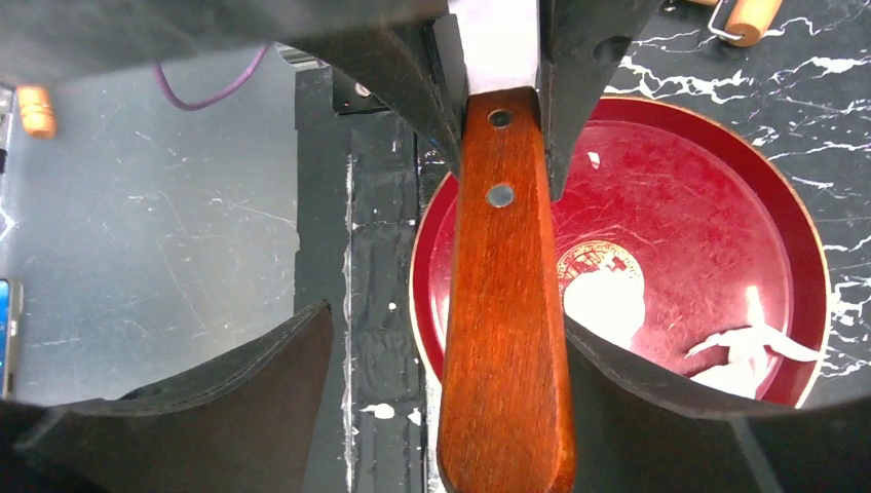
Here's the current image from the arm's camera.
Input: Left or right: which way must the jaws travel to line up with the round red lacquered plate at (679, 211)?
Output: right
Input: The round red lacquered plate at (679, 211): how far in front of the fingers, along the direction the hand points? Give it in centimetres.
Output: 16.8 cm
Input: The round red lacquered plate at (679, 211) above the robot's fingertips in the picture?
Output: yes
